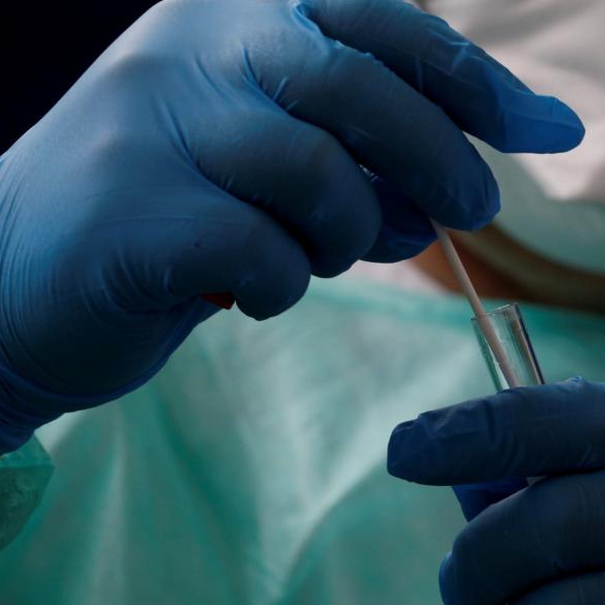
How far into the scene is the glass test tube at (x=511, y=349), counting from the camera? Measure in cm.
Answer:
Roughly 44.8 cm.
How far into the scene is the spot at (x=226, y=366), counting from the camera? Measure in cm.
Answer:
Roughly 58.0 cm.
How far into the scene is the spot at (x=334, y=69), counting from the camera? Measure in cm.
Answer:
Roughly 42.5 cm.
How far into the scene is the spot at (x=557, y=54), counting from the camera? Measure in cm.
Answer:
Roughly 57.5 cm.
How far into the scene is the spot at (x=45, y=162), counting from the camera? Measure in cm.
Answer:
Roughly 43.8 cm.
